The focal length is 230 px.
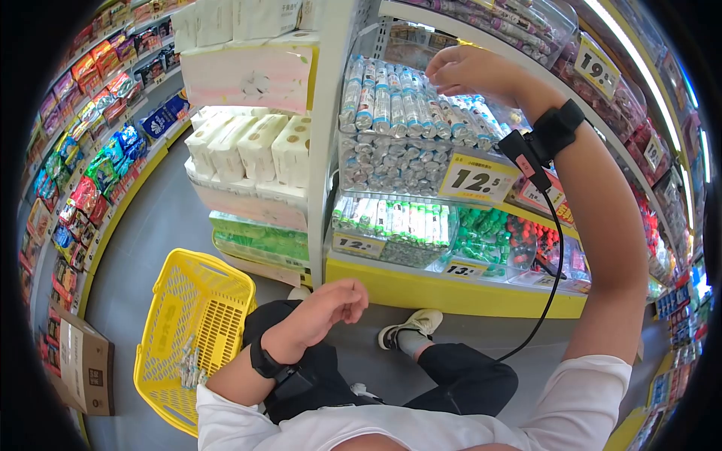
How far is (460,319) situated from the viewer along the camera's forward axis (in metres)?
0.87

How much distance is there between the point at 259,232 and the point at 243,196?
0.18 m

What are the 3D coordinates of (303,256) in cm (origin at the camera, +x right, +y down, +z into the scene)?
(-18.7, 6.2, 63.1)

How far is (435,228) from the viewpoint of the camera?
0.45m

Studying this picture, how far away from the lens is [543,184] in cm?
18.4

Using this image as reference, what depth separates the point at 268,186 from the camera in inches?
15.99

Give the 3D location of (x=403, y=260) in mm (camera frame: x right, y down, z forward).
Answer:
(77, 60, 515)

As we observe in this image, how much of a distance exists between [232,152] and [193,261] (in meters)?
0.38

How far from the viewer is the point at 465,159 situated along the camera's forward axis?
0.22 m

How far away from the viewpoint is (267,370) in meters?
0.25

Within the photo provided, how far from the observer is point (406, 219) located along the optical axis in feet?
1.49

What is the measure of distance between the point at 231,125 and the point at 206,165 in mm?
97

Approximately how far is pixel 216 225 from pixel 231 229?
0.06m

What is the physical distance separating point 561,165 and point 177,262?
2.720ft

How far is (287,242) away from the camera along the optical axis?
0.62m

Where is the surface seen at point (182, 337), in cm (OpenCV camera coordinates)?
(-62.8, 34.8, 52.3)

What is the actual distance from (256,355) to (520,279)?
699 millimetres

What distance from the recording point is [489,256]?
56.4 cm
